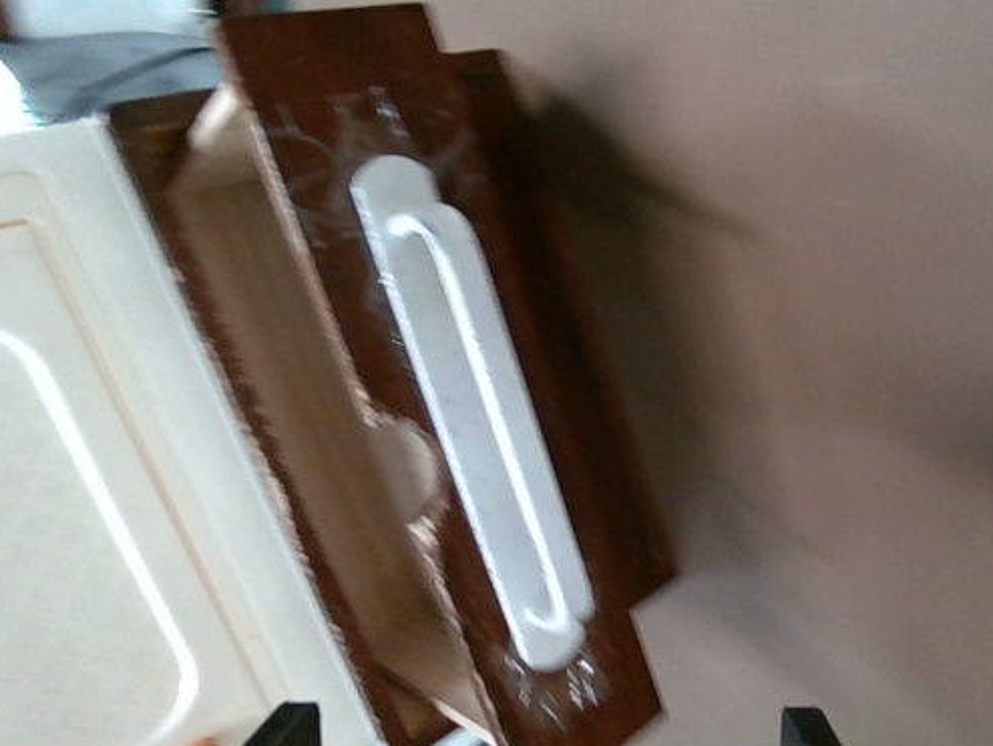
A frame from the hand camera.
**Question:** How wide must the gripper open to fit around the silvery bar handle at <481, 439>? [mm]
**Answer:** 37 millimetres

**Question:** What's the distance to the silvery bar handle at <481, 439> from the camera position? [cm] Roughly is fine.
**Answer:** 30 centimetres

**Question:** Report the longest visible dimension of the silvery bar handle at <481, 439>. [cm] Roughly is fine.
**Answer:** 22 centimetres

